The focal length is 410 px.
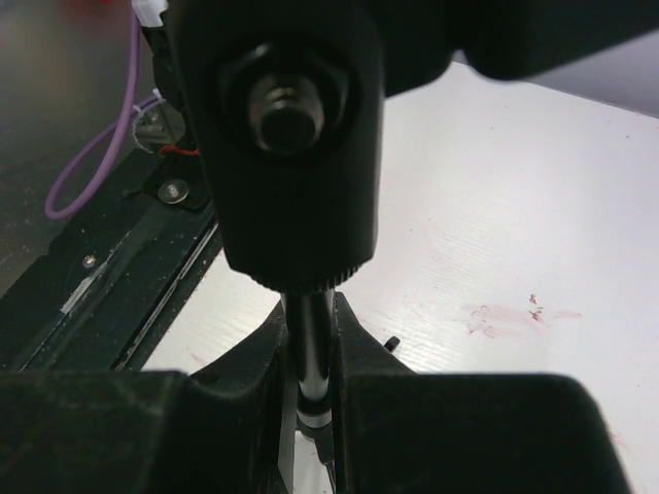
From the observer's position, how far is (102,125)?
0.456 m

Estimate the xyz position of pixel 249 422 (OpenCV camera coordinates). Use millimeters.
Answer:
(-12, 25, 57)

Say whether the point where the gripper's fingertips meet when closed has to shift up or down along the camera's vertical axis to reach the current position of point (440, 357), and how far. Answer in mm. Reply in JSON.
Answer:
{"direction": "down", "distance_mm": 69}

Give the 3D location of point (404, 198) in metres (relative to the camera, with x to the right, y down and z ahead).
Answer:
(0.073, -0.052, 0.411)

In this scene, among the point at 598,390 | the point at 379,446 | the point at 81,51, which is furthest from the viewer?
the point at 81,51

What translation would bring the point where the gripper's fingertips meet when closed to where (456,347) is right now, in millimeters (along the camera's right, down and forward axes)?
(109, 62, 185)

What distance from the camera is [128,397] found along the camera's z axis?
33 mm

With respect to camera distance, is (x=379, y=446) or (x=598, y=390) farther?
(x=598, y=390)

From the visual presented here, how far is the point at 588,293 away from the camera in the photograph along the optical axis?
1.177 ft

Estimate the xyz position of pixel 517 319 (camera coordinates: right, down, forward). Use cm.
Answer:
(16.0, 6.1, 34.7)

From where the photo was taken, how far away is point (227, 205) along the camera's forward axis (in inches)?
2.79

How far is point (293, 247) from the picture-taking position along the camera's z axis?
0.074 metres

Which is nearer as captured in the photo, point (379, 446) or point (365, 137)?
point (379, 446)

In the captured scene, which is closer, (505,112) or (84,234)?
(84,234)

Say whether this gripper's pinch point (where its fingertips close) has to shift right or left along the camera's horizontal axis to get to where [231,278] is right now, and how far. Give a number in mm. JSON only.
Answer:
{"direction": "left", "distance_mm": 85}

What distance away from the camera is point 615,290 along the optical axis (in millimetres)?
361

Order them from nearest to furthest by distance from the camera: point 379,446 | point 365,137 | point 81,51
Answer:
point 379,446 < point 365,137 < point 81,51

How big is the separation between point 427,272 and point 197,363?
21.4 centimetres

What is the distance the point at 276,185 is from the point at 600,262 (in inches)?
15.94

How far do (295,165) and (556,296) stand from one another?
1.192ft

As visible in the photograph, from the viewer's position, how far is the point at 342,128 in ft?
0.200

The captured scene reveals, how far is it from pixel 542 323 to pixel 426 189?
6.55 inches

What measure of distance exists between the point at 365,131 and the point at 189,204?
36.9 cm

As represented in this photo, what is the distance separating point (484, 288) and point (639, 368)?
0.444 feet

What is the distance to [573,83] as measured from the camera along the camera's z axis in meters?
0.535

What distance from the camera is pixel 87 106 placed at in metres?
0.472

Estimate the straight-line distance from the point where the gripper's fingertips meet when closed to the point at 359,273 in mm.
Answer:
222
